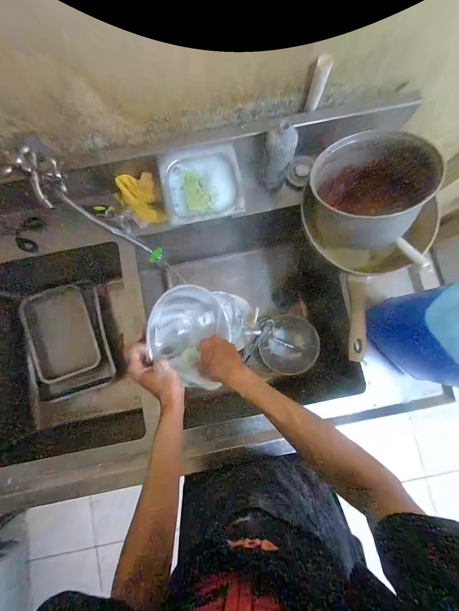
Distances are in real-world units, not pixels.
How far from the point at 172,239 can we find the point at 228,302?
295 mm

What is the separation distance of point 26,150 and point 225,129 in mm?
402

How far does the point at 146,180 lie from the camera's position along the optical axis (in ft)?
1.993

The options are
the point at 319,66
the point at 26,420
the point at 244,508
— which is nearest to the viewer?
the point at 244,508

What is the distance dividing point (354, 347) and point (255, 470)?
0.326 meters

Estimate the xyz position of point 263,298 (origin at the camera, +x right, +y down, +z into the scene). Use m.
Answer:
(0.127, -0.026, 0.930)

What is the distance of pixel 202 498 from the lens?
1.468 ft

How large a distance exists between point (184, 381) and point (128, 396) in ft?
1.933

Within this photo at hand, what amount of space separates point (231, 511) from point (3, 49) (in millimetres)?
913

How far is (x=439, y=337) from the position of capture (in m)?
0.401

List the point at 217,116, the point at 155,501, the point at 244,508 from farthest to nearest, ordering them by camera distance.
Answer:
1. the point at 217,116
2. the point at 244,508
3. the point at 155,501

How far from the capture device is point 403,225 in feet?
1.774

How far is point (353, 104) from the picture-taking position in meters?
0.601

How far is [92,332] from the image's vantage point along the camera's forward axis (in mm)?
866

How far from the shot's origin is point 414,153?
48.8 cm

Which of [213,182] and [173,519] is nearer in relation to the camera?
[173,519]

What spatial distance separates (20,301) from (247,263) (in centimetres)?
78.7

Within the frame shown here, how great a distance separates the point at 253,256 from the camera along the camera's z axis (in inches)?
35.76

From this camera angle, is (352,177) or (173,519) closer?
(173,519)

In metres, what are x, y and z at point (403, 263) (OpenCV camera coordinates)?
(0.382, -0.093, 0.541)

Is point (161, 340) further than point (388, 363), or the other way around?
point (388, 363)

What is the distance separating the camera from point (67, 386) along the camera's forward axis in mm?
868

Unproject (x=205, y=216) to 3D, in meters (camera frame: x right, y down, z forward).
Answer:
(-0.052, -0.195, 0.542)
